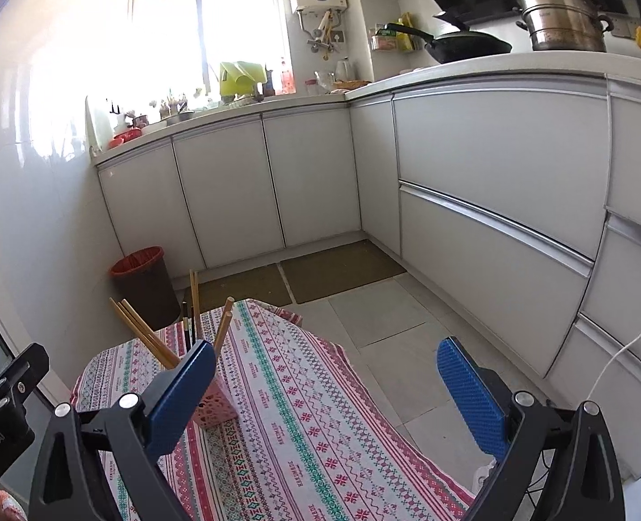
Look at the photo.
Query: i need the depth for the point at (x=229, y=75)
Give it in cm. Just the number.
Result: 114.2
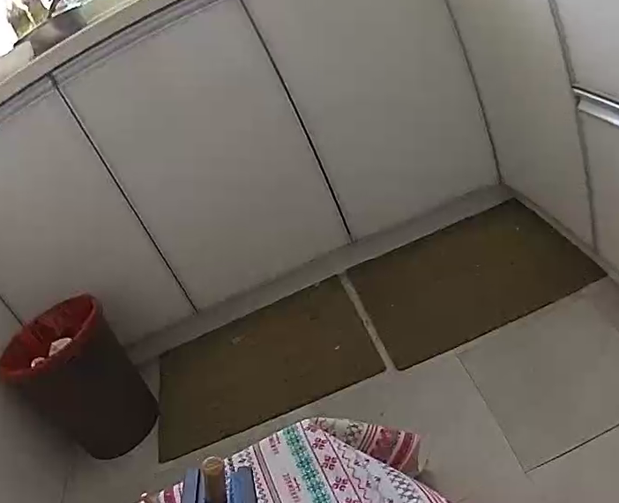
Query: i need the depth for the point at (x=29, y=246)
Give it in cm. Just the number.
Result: 110.4
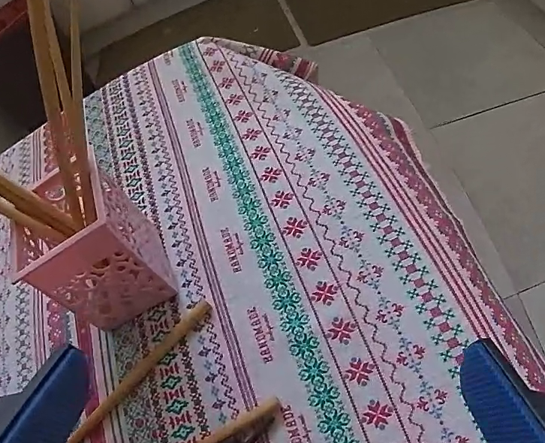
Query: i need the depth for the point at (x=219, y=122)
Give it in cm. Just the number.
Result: 42.7
